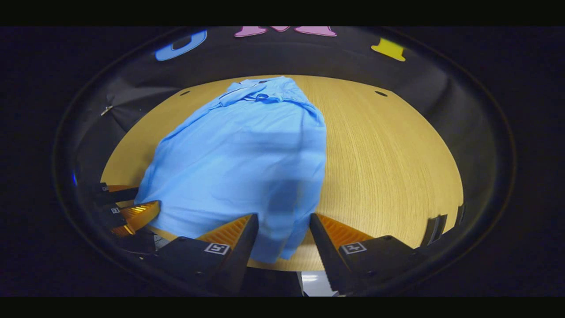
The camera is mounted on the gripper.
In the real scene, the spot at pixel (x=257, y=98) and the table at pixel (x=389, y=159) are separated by 33 cm, point to point.
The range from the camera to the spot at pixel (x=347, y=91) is 34 cm.
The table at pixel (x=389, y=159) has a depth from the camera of 18 cm.
